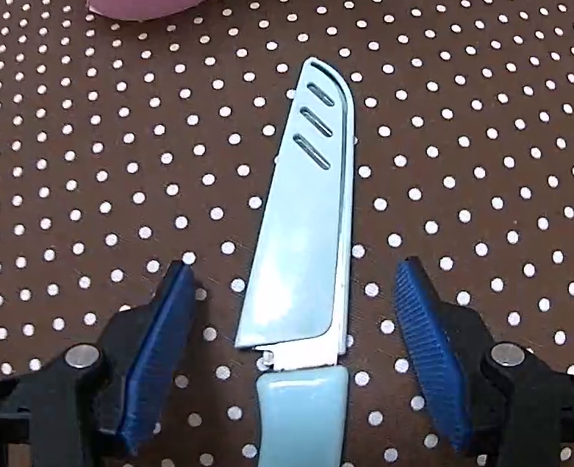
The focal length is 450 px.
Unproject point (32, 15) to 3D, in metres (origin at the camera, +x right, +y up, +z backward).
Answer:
(-0.123, 0.098, -0.174)

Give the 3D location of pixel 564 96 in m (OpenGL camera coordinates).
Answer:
(0.112, 0.051, -0.153)

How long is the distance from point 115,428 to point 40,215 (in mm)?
102

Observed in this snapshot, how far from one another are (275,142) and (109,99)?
0.220 feet

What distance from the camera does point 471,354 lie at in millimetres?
87

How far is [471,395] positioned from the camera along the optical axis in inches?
3.02

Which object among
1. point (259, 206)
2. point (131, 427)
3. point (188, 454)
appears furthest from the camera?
point (259, 206)

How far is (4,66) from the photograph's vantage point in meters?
0.166

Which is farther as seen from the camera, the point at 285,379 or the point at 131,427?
the point at 285,379

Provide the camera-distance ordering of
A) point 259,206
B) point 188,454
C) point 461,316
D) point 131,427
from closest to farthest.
1. point 131,427
2. point 461,316
3. point 188,454
4. point 259,206

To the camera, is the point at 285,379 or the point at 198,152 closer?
the point at 285,379

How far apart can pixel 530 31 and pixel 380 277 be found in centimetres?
12.9

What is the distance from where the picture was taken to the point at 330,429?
11.3 centimetres

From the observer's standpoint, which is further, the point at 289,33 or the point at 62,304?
the point at 289,33

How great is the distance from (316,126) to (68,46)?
11.5cm

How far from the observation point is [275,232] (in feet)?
0.426

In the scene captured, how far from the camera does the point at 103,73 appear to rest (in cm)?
16.1

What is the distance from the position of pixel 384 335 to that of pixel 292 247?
0.038 m

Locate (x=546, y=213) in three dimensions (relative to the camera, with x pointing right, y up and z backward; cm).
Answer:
(9.0, 0.4, -14.0)

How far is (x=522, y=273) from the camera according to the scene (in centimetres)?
13.4

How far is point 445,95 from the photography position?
154 millimetres

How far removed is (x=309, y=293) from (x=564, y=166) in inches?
4.13

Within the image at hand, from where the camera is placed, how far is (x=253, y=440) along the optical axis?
4.82 inches
